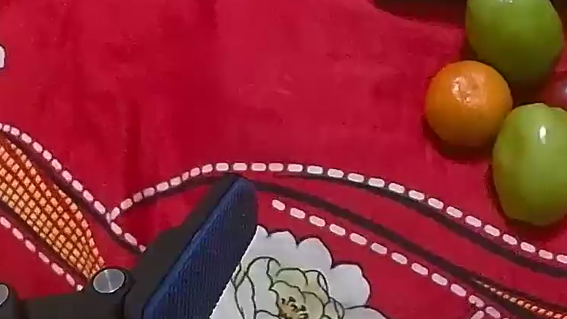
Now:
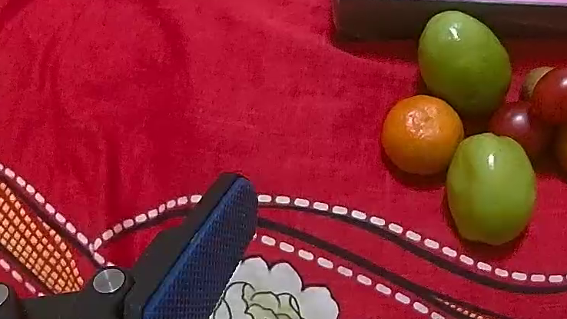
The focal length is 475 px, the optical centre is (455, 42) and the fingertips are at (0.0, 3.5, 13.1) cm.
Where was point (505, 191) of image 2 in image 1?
[554, 168]
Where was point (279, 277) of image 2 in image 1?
[307, 253]
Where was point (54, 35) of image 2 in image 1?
out of view
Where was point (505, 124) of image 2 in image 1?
[556, 94]
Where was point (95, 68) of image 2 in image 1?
[120, 29]
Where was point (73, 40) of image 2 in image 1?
[97, 0]
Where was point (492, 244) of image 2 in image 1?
[537, 224]
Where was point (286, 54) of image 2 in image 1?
[324, 15]
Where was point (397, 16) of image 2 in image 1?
out of view
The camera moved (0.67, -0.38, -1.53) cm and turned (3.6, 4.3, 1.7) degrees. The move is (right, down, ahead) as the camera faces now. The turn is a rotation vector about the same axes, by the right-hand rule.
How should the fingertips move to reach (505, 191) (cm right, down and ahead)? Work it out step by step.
Same point in image 1: (554, 168)
Lens distortion: too large to triangulate
Depth by eye: about 19.4 cm
Right of the camera: about 2.1 cm
Down from the camera: about 6.3 cm
From the fingertips = (right, down, depth) - fingertips = (2.1, 6.3, 19.4) - (0.0, 3.5, 13.1) = (2.1, 2.8, 6.3) cm
Would the fingertips close on that exact spot? no
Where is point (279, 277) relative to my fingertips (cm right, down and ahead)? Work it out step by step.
Same point in image 1: (307, 253)
Lens distortion: too large to triangulate
Depth by eye: about 18.1 cm
Right of the camera: about -7.8 cm
Down from the camera: about 10.4 cm
From the fingertips = (right, down, depth) - fingertips = (-7.8, 10.4, 18.1) - (0.0, 3.5, 13.1) = (-7.8, 6.9, 5.0) cm
Would the fingertips close on that exact spot? no
